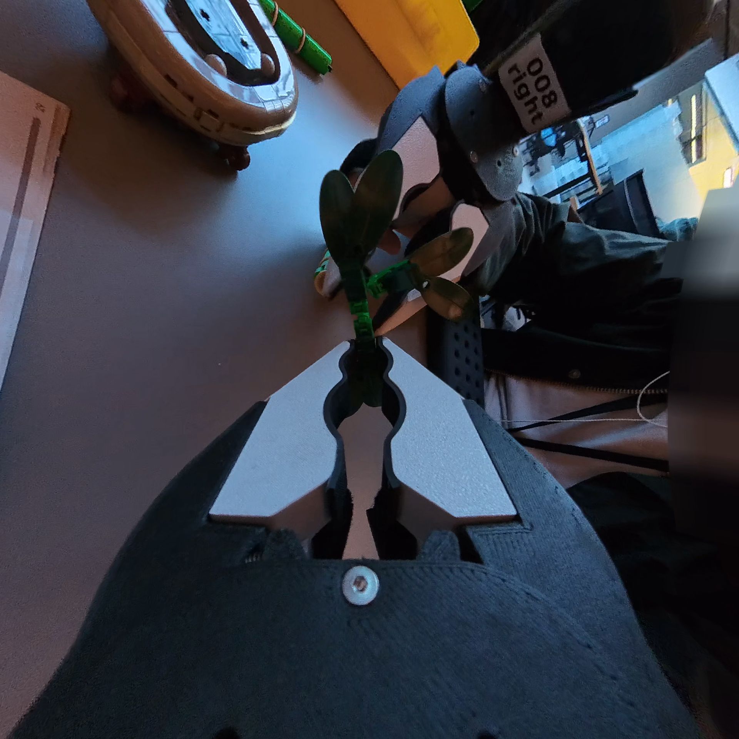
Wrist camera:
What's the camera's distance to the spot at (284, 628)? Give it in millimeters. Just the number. 45
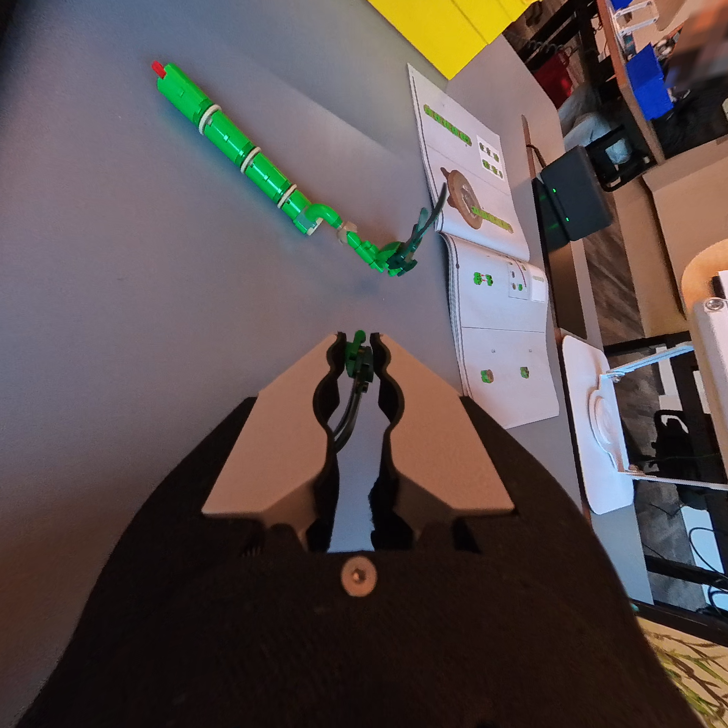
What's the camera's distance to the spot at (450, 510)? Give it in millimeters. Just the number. 64
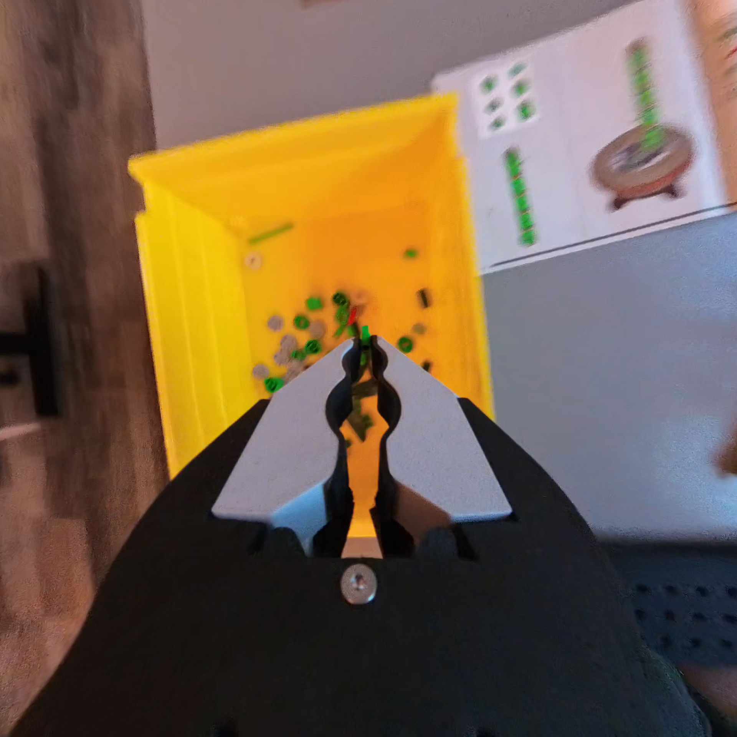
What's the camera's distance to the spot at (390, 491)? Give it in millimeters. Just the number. 71
